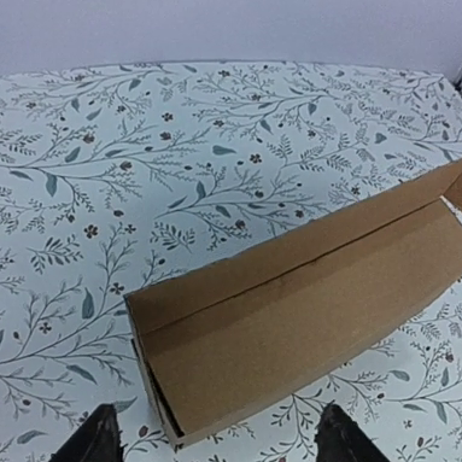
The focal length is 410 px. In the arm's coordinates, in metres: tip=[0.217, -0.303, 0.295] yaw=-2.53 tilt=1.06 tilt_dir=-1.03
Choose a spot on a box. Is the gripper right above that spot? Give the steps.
Box: at (237, 333)
Where the gripper would land: (175, 459)
Offset right in the picture ≈ 0.025 m
Offset up in the picture ≈ 0.065 m
Picture right, in the arm's axes = (cos(yaw), sin(yaw)) = (cos(-2.53), sin(-2.53)) = (-0.819, -0.574)
Picture up, in the arm's axes = (-sin(yaw), cos(yaw)) = (0.574, -0.819)
Move = offset right × picture right + offset up × picture up = 0.025 × (-0.819, -0.574) + 0.065 × (0.574, -0.819) = (0.017, -0.068) m
Goal = tip + move = (0.217, -0.303) + (0.017, -0.068) = (0.234, -0.371) m
Length of the move = √(0.017² + (-0.068)²) = 0.070 m
Lined up (within 0.02 m)? 0.070 ≥ 0.02, so no
